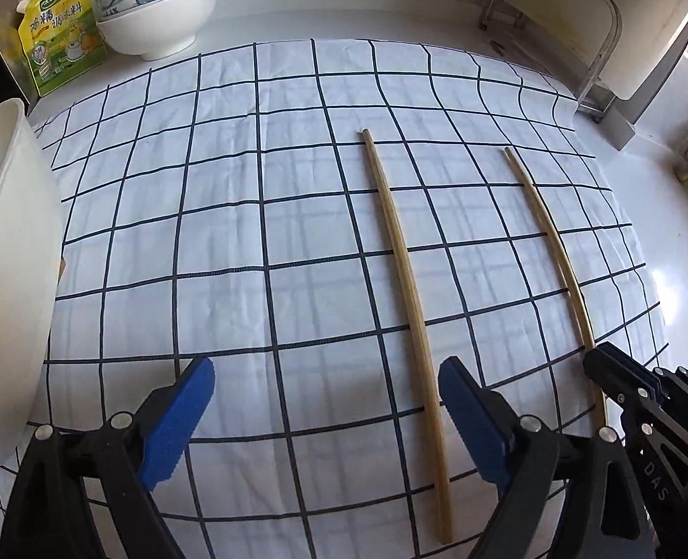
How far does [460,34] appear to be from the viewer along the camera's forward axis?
0.971 ft

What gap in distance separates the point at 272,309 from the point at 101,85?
340 mm

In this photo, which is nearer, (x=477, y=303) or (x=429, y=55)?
(x=477, y=303)

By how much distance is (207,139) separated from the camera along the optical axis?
17.4 cm

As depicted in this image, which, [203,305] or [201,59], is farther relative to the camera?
[201,59]

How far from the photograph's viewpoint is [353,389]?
0.425 ft

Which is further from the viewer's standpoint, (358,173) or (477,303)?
(358,173)

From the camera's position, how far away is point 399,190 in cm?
17.1

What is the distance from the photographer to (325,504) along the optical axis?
0.11 metres

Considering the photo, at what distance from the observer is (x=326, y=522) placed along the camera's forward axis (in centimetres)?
10.5

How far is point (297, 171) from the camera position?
0.556 ft

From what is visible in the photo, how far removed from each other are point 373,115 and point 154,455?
224 mm

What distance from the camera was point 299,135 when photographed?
18.1cm

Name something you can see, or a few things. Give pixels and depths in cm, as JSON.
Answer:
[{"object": "loose chopstick", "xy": [416, 320], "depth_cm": 14.0}]

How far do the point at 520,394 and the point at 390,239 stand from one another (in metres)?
0.11

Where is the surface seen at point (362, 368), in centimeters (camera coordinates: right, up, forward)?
(0.9, -4.0, 13.3)

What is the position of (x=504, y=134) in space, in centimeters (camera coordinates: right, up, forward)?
(13.3, 11.7, 20.6)

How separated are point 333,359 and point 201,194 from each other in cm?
11.6
